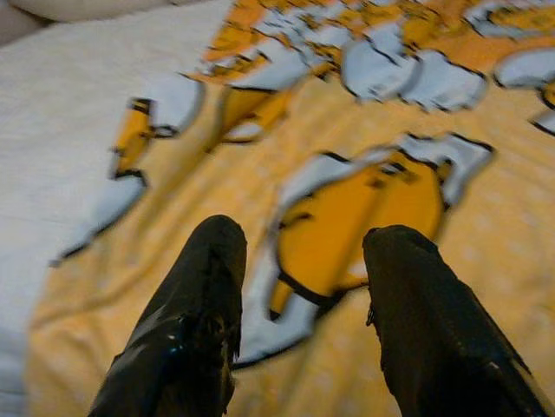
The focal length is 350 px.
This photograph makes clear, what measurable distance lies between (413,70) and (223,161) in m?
0.255

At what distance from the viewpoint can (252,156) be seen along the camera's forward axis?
1.084ft

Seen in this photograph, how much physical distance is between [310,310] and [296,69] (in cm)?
31.6

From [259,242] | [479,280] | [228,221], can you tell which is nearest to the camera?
[228,221]

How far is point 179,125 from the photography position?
0.330 m

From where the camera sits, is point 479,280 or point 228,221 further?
point 479,280

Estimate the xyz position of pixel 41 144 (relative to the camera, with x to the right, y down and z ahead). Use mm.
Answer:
(-320, -87, 480)

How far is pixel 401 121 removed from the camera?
337 millimetres

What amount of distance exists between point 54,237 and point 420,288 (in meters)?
0.344

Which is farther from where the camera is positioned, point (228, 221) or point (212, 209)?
point (212, 209)

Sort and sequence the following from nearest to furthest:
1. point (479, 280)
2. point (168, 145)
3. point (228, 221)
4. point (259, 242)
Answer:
point (228, 221) < point (479, 280) < point (259, 242) < point (168, 145)

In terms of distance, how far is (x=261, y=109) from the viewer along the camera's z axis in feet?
1.231

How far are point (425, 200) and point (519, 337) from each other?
0.336 ft

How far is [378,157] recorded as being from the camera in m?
0.295

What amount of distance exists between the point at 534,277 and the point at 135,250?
269 mm

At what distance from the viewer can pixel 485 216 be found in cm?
23.3

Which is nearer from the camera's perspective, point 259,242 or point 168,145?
point 259,242

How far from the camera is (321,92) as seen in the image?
39.2cm

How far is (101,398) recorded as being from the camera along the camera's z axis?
0.058 meters

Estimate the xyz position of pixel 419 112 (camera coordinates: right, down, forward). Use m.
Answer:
(0.139, -0.094, 0.345)

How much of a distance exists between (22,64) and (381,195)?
966 mm

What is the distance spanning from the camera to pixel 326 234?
247mm

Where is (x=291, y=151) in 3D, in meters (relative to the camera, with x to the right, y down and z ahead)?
(0.013, -0.052, 0.326)
